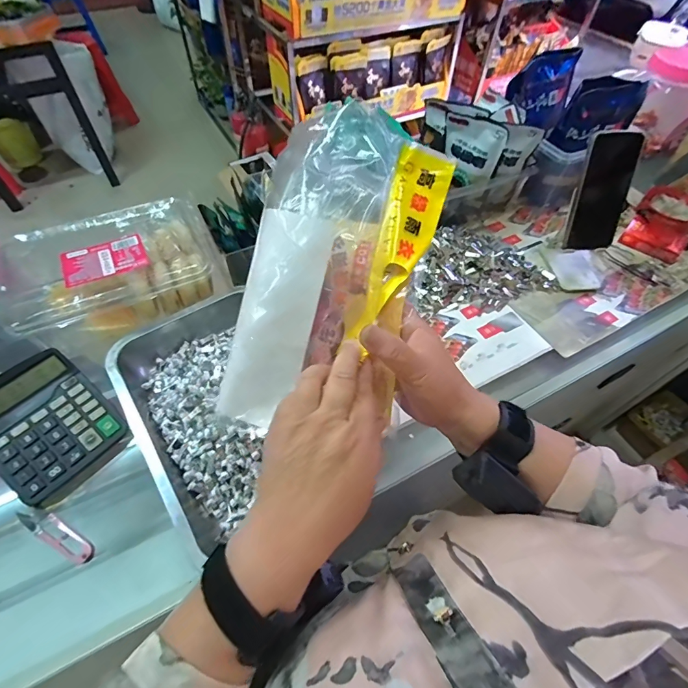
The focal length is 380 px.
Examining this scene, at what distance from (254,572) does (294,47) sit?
1764mm

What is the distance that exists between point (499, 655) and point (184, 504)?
29.9 centimetres

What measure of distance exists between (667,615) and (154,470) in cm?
39.5

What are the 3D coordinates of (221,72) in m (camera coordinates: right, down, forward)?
(-0.754, -1.674, 2.362)

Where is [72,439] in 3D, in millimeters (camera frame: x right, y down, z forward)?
(-301, 106, 424)

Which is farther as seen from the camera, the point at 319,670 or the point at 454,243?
the point at 454,243

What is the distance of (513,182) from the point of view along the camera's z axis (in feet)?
2.17

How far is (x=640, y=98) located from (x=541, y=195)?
0.19 meters

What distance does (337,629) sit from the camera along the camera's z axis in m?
0.24

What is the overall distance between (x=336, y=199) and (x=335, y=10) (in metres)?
1.55

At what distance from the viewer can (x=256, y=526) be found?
0.24 m

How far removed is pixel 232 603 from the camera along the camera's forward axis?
0.23 metres

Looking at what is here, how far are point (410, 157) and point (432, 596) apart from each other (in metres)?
0.33

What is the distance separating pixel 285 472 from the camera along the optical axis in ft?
0.82

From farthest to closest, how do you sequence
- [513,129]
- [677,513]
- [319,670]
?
1. [513,129]
2. [677,513]
3. [319,670]

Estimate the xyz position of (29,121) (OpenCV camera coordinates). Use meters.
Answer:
(-1.715, -1.212, 2.090)

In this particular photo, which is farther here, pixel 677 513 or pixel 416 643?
pixel 677 513

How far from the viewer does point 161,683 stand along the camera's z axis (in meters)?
0.21

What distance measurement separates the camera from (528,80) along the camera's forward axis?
650 mm

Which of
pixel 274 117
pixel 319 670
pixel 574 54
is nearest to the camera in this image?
pixel 319 670

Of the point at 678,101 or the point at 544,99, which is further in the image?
the point at 678,101

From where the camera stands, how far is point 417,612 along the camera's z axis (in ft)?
0.78

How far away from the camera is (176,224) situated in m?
0.54
